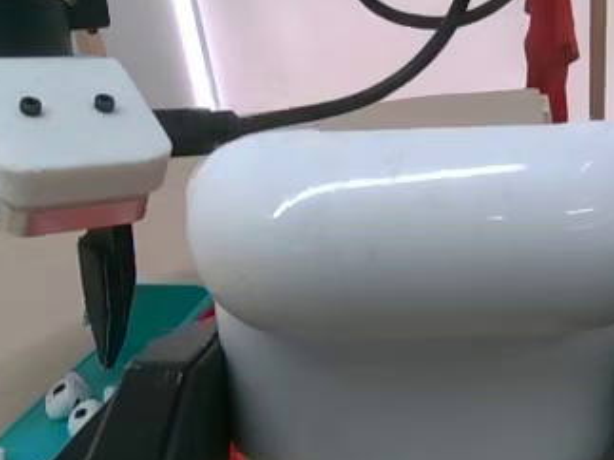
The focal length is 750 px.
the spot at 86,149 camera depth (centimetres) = 19
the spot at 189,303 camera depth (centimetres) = 32
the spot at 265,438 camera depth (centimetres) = 9
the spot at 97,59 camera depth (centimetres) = 22
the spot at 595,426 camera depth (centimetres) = 8
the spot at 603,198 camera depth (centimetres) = 7
